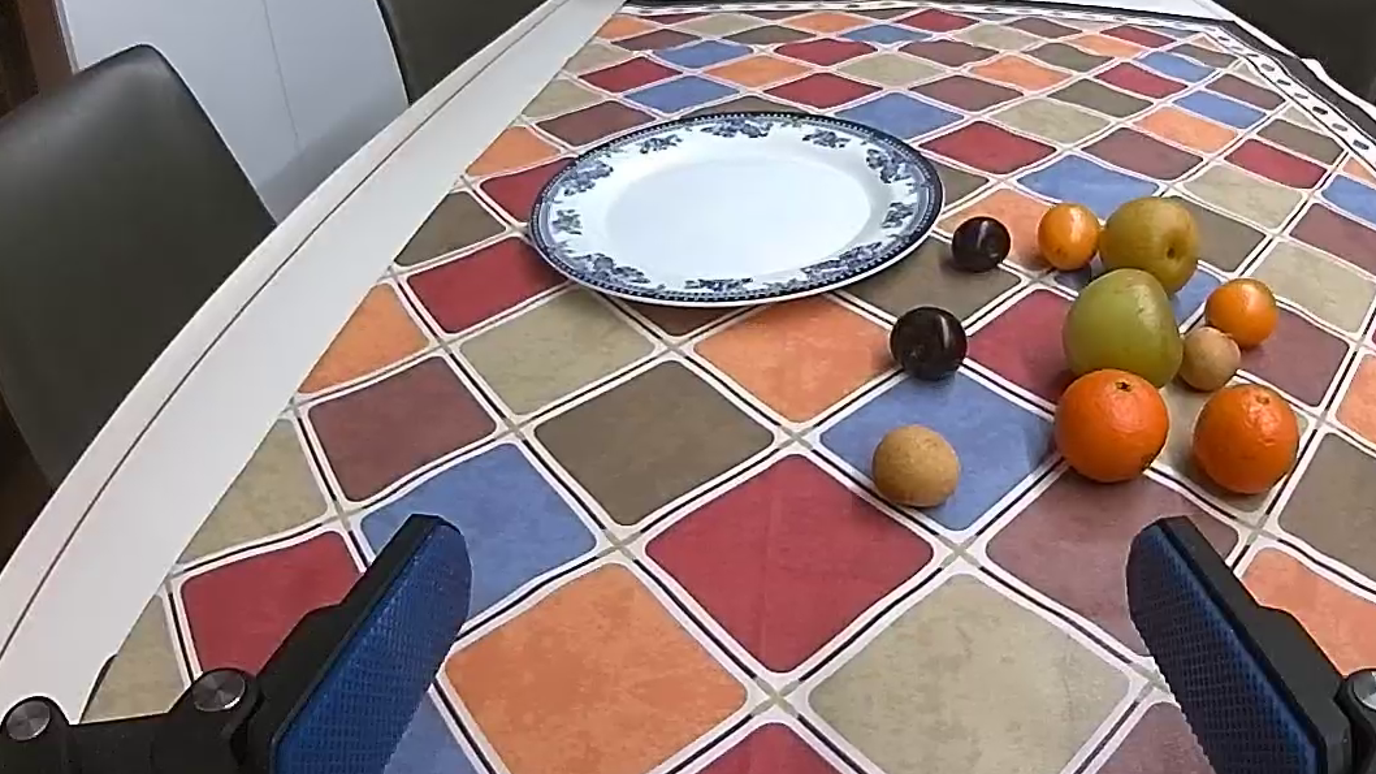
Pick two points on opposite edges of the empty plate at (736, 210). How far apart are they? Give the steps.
True size ≈ 21.7 cm
Opposite edges: (529, 222), (941, 196)
Size in the image = √((941 − 529)² + (222 − 196)²) = 413 px
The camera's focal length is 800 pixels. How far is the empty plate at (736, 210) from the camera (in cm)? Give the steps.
Distance = focal length × true size / size in the image = 800 × 21.7 / 413 = 42.0 cm
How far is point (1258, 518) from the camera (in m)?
0.24
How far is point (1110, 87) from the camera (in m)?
0.60
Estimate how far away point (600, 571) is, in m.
0.24
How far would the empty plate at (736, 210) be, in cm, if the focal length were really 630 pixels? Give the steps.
Distance = focal length × true size / size in the image = 630 × 21.7 / 413 = 33.1 cm
